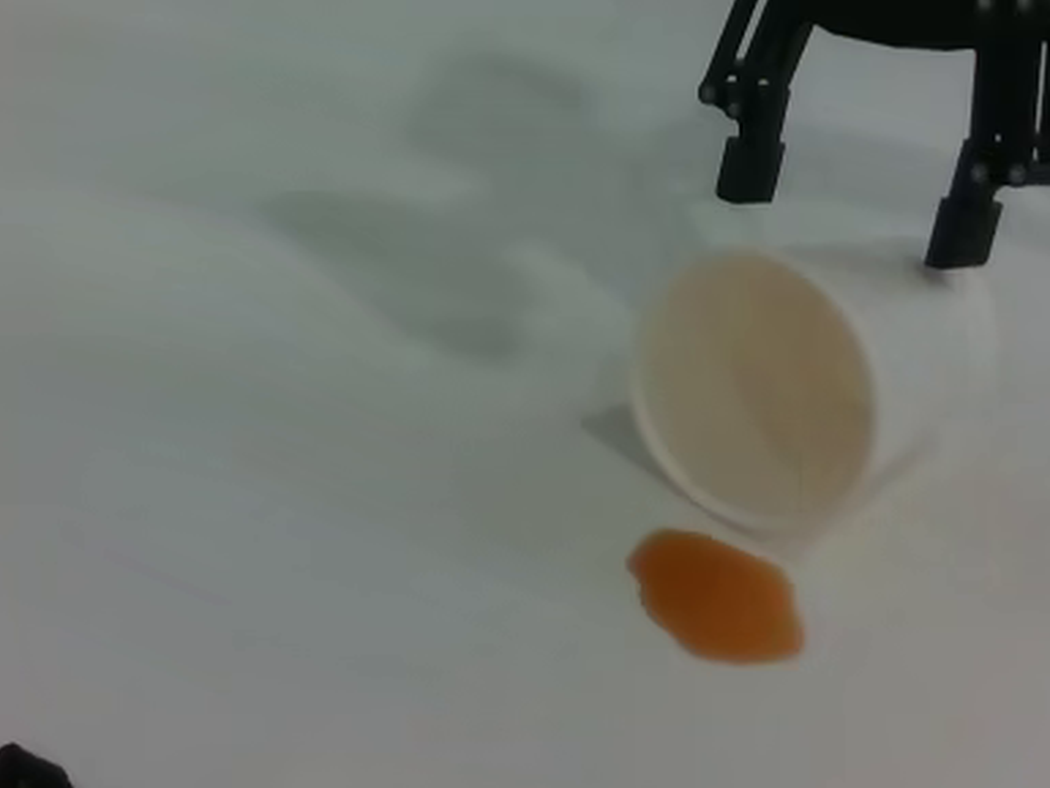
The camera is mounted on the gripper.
* **the blotch aperture needed:** 1.7 inches.
* **Euclidean distance the cup at (x=775, y=388) to the blotch at (x=715, y=595):** 2.4 inches.
* **sensor-to-cup distance:** 16.7 inches.
